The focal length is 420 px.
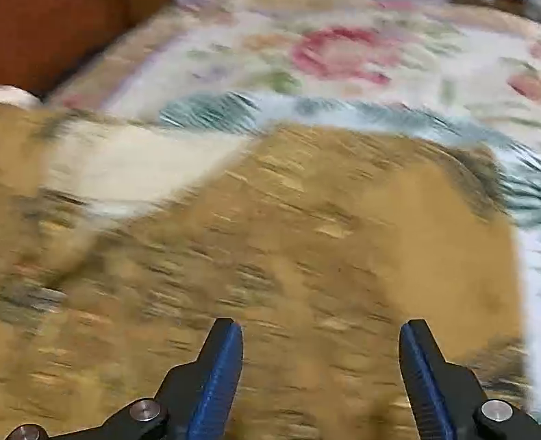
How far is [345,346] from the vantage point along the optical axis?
0.499 ft

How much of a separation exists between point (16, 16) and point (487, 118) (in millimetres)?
1069

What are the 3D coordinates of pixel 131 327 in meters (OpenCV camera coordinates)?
(-0.060, 0.045, 0.172)

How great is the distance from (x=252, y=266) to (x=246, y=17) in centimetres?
104.2

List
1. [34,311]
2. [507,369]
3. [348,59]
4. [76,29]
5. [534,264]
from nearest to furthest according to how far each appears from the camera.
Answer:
[507,369]
[534,264]
[34,311]
[348,59]
[76,29]

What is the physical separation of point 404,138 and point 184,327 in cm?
15.0

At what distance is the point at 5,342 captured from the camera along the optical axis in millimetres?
177

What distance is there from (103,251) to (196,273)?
5.5 cm

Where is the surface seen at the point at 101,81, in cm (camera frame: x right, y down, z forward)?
(-37.6, -29.9, 84.7)

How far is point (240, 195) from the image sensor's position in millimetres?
213

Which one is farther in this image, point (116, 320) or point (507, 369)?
point (116, 320)

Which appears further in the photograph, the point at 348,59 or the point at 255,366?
the point at 348,59

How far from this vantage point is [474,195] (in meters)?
0.189

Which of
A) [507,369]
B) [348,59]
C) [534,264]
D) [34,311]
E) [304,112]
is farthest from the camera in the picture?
[348,59]

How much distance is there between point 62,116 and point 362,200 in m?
0.253

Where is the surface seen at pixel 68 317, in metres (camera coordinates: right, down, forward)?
(-0.095, 0.045, 0.180)

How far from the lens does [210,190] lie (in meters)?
0.220

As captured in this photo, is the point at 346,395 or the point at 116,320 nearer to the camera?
the point at 346,395

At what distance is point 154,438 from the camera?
74 mm

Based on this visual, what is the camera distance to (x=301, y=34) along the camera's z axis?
0.965 m

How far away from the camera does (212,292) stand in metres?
0.178

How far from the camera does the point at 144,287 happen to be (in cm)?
18.5

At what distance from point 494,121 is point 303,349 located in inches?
26.08
